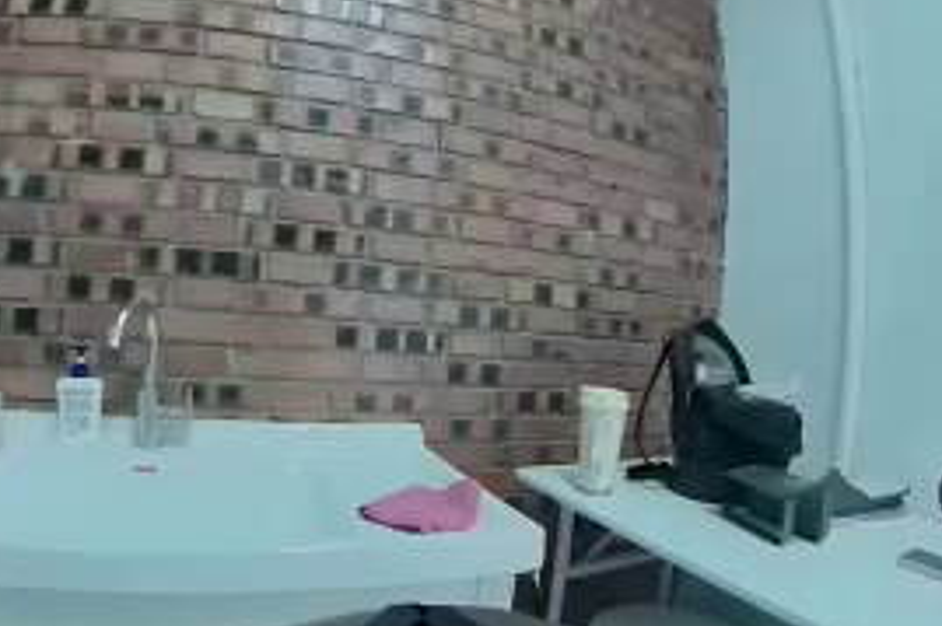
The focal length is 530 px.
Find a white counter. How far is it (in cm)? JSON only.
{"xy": [110, 508], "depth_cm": 56.8}
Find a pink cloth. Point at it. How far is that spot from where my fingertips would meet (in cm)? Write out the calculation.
Where the fingertips would meet: at (457, 599), depth: about 11.0 cm
Pink cloth: at (421, 508), depth: about 68.4 cm
Forward = object depth - fingertip depth = 68.4 - 11.0 = 57.4 cm
Right of the fingertips: about -0.7 cm
Down from the fingertips: about 14.8 cm
Total distance = sqrt(forward^2 + right^2 + down^2) = sqrt(57.4^2 + (-0.7)^2 + 14.8^2) = 59.3 cm
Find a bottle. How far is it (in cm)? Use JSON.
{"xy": [78, 403], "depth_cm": 79.1}
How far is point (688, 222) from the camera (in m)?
1.289
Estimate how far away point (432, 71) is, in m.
1.028
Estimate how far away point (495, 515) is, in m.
0.674
